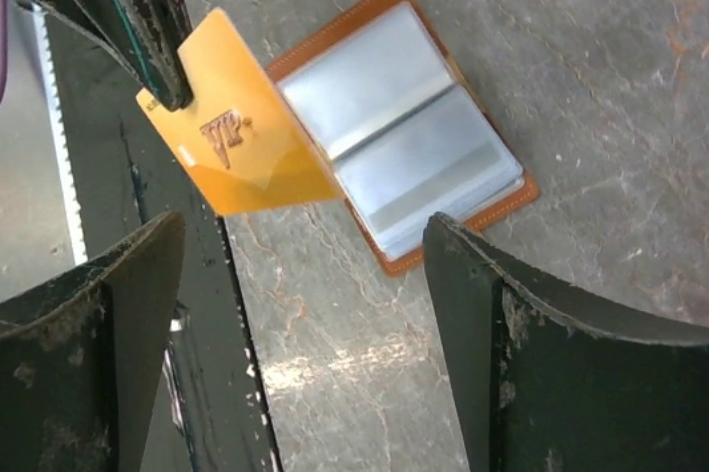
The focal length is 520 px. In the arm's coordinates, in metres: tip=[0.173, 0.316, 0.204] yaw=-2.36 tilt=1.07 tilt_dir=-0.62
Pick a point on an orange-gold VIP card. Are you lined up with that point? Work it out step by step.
Orange-gold VIP card: pixel (238, 140)
Going straight down, the gripper lands at: (390, 232)
Error right in the image ~ -0.014 m
Error up in the image ~ 0.023 m
Image right, in the arm's axes = (cos(yaw), sin(yaw)) = (cos(-2.36), sin(-2.36)) = (-0.710, -0.704)
Image up, in the arm's axes = (-sin(yaw), cos(yaw)) = (0.704, -0.710)
Move = error right * image right + error up * image up = -0.014 * (-0.710, -0.704) + 0.023 * (0.704, -0.710) = (0.026, -0.006) m
Goal = tip + move = (0.173, 0.316) + (0.026, -0.006) = (0.199, 0.310) m
Distance to move = sqrt(0.026**2 + (-0.006)**2) = 0.027 m
Lined up (within 0.02 m)? 0.027 >= 0.02, so no
